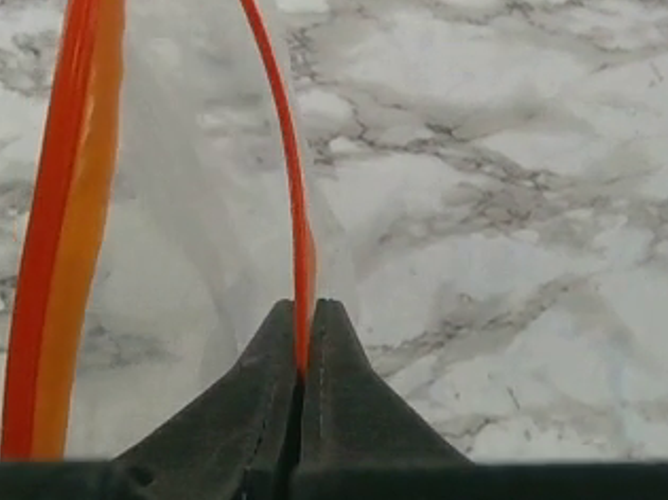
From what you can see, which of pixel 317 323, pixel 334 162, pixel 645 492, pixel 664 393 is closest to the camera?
pixel 645 492

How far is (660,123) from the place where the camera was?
1.438 ft

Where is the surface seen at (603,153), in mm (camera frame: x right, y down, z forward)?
(141, -51, 432)

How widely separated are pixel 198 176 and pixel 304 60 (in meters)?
0.089

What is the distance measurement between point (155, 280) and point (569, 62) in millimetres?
250

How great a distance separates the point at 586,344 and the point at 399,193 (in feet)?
0.384

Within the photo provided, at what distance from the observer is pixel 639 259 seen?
0.412 metres

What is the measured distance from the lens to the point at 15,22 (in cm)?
46.1

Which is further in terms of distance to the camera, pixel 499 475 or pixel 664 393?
pixel 664 393

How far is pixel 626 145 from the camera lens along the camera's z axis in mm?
434

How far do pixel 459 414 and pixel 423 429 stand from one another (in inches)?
12.03

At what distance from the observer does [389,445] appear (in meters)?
0.084

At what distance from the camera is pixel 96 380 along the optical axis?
0.392m

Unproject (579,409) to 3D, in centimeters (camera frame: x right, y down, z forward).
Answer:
(11.4, 7.4, 38.7)

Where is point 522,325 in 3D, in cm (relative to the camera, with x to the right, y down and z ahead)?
(9.1, 3.6, 40.1)

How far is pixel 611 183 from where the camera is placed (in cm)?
42.7

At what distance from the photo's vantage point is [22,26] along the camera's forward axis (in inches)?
18.12

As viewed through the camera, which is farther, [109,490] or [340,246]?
[340,246]

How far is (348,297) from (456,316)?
0.053 metres

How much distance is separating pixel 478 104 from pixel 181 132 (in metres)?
0.158

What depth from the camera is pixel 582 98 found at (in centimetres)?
44.4

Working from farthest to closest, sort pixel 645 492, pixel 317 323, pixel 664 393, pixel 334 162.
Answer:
pixel 334 162 > pixel 664 393 > pixel 317 323 > pixel 645 492

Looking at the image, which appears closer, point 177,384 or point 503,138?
point 177,384
